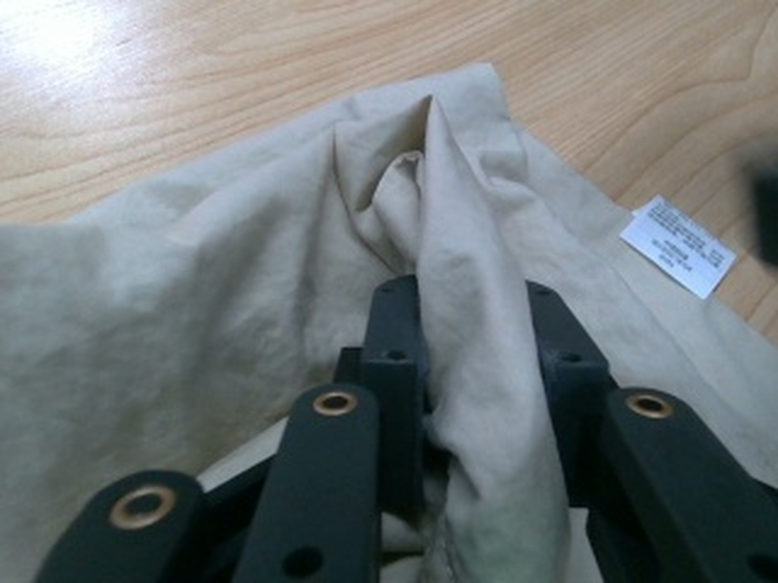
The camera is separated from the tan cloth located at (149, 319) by 8.6 cm.
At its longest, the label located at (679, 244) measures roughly 2.9 cm.
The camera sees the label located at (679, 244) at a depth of 14.3 cm.
